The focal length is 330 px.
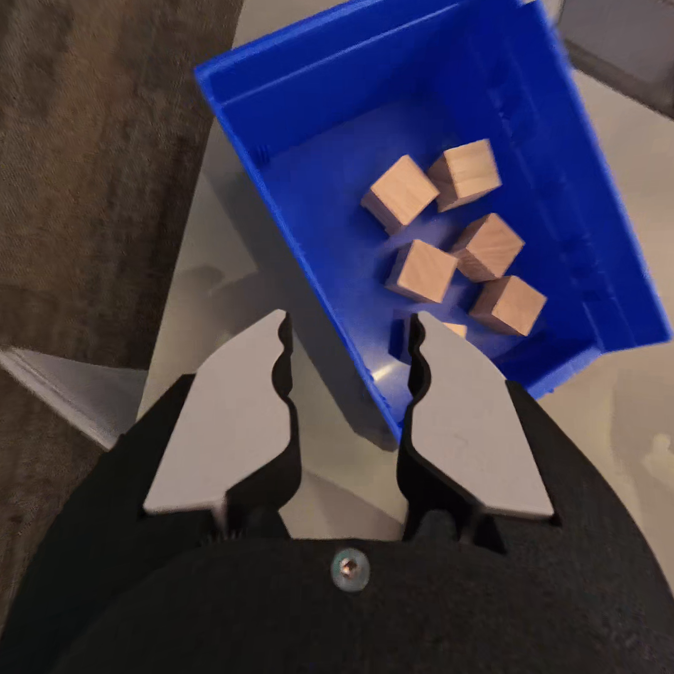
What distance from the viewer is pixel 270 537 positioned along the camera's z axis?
0.057m

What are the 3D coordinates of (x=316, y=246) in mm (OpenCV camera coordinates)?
(-16, -77, 285)

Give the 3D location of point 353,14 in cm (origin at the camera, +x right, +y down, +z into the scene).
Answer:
(1.0, -17.8, 18.4)

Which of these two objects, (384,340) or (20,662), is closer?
(20,662)

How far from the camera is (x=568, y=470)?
0.067 metres

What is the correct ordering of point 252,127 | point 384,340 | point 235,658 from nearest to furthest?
point 235,658, point 252,127, point 384,340

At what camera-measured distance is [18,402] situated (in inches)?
35.55

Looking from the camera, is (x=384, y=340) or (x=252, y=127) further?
(x=384, y=340)

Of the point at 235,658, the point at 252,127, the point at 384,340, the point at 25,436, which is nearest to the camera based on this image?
the point at 235,658

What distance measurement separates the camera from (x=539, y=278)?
30.0 cm

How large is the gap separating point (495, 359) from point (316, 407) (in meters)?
0.177

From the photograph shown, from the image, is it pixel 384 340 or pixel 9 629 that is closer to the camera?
pixel 9 629

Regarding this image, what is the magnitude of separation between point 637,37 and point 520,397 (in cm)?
48.5

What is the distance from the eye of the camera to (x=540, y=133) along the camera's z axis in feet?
0.773

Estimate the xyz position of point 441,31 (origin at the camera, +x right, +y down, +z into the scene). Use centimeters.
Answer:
(7.5, -21.8, 23.4)

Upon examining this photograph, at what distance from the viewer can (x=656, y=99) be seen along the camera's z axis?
1.101ft

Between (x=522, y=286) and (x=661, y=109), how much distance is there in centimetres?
28.4

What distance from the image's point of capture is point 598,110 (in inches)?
12.77

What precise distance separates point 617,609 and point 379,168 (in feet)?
1.005

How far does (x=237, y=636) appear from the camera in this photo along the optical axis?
0.144 ft

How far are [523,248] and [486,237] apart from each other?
60 mm

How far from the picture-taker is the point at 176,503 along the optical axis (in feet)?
0.208

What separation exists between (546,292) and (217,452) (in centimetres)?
32.6
